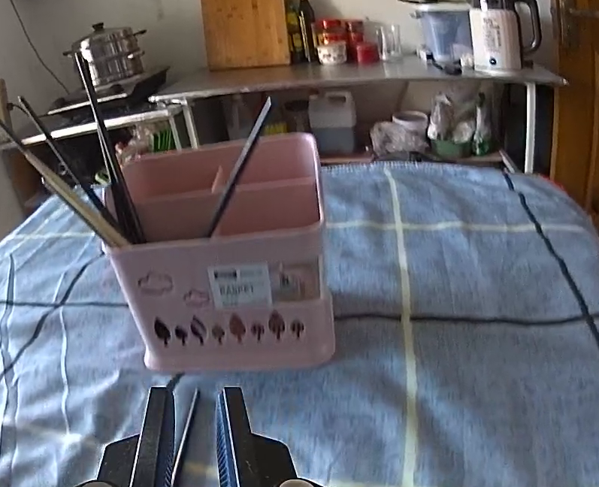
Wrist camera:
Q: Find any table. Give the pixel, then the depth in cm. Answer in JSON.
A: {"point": [494, 383], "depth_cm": 28.8}
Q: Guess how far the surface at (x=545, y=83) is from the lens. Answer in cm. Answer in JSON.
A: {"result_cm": 107.3}
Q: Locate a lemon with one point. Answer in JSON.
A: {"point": null}
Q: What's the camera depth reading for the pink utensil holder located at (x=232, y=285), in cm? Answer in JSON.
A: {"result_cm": 29.8}
